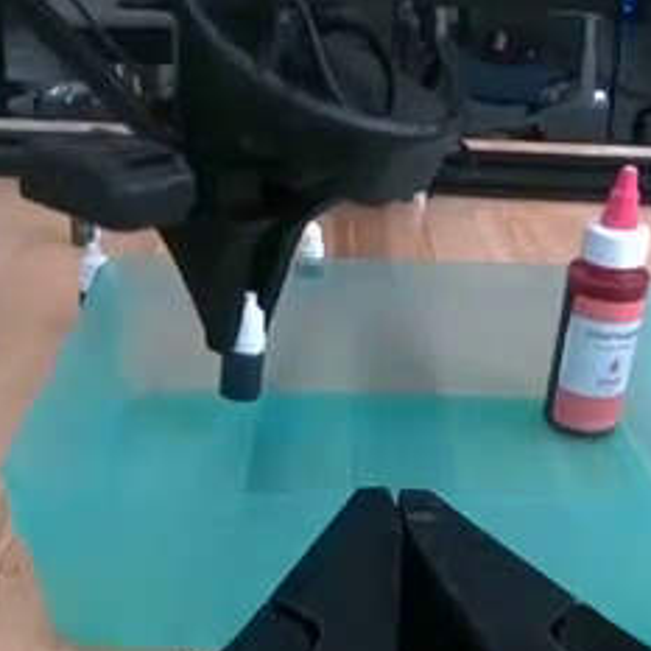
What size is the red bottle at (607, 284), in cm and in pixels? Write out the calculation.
Real size ≈ 12.0 cm
Edges: (580, 434), (629, 165)
Apparent size = sqrt((629 - 580)^2 + (434 - 165)^2) = 273 px
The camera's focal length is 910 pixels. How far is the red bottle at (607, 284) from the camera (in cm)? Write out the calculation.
Distance from the camera = focal length * real size / apparent size = 910 * 12.0 / 273 = 40.0 cm
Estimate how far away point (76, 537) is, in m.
0.272
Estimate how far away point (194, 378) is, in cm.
44.0
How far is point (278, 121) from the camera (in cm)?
29.1
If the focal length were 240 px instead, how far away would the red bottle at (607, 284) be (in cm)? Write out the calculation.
Distance from the camera = focal length * real size / apparent size = 240 * 12.0 / 273 = 10.5 cm
